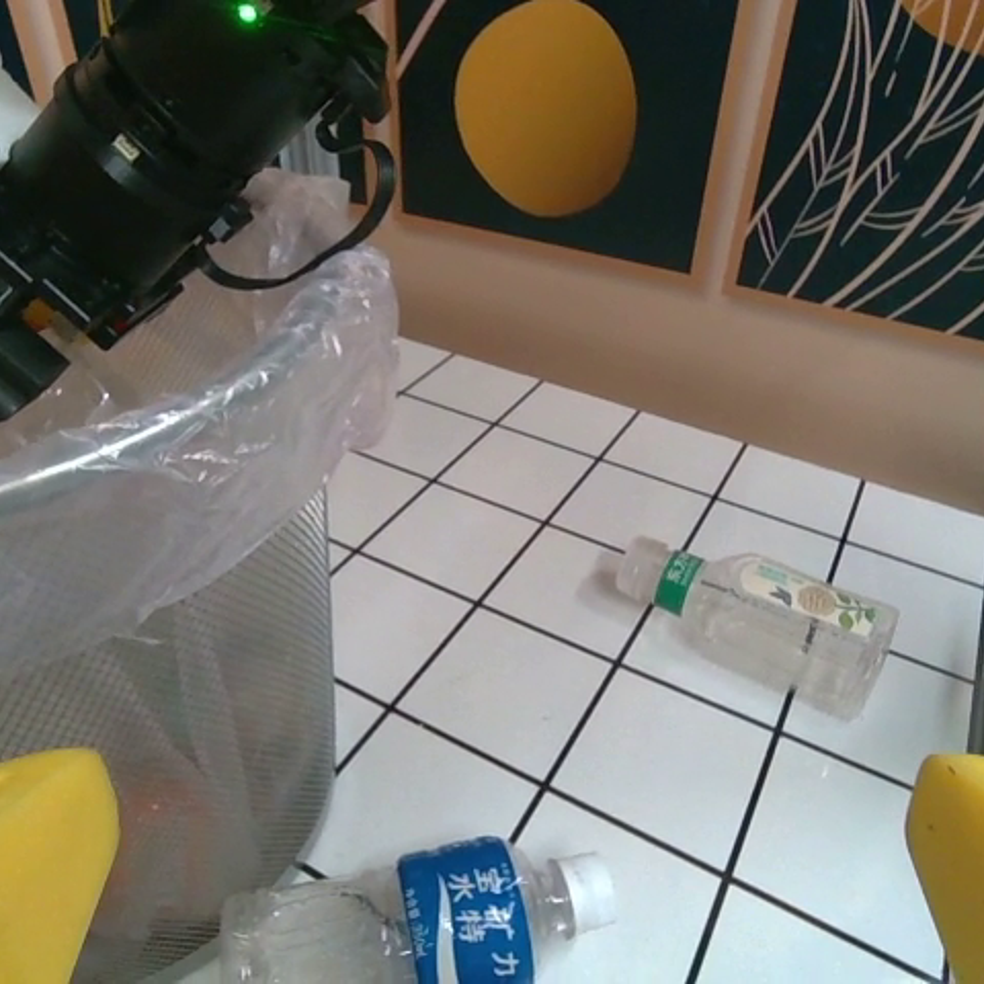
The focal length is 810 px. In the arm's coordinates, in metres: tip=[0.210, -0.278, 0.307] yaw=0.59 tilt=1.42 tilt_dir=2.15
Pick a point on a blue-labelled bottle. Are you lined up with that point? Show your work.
Blue-labelled bottle: pixel (443, 913)
Where the gripper would land if lowered straight down: below the picture
Gap right in the picture ≈ -0.014 m
Gap up in the picture ≈ 0.106 m
Picture right, in the arm's axes = (cos(yaw), sin(yaw)) = (cos(0.59), sin(0.59)) = (0.831, 0.556)
Picture up, in the arm's axes = (-sin(yaw), cos(yaw)) = (-0.556, 0.831)
Move = gap right × picture right + gap up × picture up = -0.014 × (0.831, 0.556) + 0.106 × (-0.556, 0.831) = (-0.071, 0.080) m
Goal = tip + move = (0.210, -0.278) + (-0.071, 0.080) = (0.139, -0.198) m
Distance to move = √((-0.071)² + 0.080²) = 0.107 m
Lined up (within 0.02 m)? 0.107 ≥ 0.02, so no
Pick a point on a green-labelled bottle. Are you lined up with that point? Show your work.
Green-labelled bottle: pixel (761, 618)
Where the gripper would land if lowered straight down: below the picture
Gap right in the picture ≈ 0.162 m
Gap up in the picture ≈ 0.294 m
Picture right, in the arm's axes = (cos(yaw), sin(yaw)) = (cos(0.59), sin(0.59)) = (0.831, 0.556)
Picture up, in the arm's axes = (-sin(yaw), cos(yaw)) = (-0.556, 0.831)
Move = gap right × picture right + gap up × picture up = 0.162 × (0.831, 0.556) + 0.294 × (-0.556, 0.831) = (-0.029, 0.334) m
Goal = tip + move = (0.210, -0.278) + (-0.029, 0.334) = (0.181, 0.056) m
Distance to move = √((-0.029)² + 0.334²) = 0.335 m
Lined up (within 0.02 m)? 0.335 ≥ 0.02, so no
